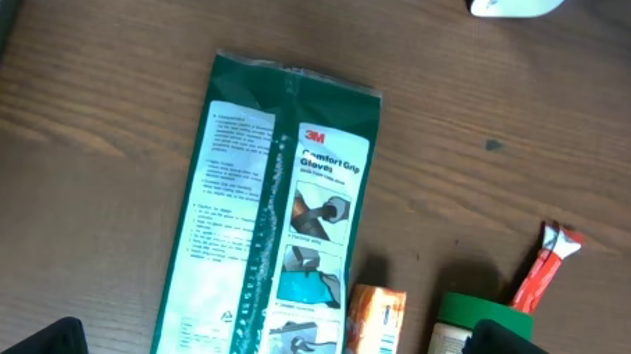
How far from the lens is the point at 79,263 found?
0.332m

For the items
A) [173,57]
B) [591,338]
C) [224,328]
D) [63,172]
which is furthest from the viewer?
[591,338]

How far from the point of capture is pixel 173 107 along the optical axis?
369 millimetres

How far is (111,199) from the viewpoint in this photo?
345 millimetres

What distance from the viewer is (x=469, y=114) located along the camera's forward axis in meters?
0.429

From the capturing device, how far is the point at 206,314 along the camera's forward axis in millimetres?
305

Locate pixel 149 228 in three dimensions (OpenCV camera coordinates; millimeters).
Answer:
(-133, 41, 348)

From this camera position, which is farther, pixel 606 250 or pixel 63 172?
pixel 606 250

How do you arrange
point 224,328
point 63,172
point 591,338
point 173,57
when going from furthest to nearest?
point 591,338
point 173,57
point 63,172
point 224,328

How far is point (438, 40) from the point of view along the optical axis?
0.436 m

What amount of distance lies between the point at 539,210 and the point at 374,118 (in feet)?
0.598

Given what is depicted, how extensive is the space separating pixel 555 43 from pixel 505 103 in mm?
87

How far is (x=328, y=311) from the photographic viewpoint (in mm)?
325

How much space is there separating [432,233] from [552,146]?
149mm

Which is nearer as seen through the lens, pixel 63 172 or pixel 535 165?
pixel 63 172

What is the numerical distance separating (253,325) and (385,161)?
0.596 feet

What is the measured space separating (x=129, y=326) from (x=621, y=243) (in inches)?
17.34

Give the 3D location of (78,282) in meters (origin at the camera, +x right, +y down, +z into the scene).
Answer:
(-0.183, 0.081, 0.329)

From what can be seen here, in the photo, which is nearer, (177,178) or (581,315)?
(177,178)

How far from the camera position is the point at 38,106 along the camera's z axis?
34.5 centimetres

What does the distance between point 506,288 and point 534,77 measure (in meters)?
0.202

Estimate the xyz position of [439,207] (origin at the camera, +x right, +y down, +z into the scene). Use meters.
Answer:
(0.107, 0.027, 0.406)

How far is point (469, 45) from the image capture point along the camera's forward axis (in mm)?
443
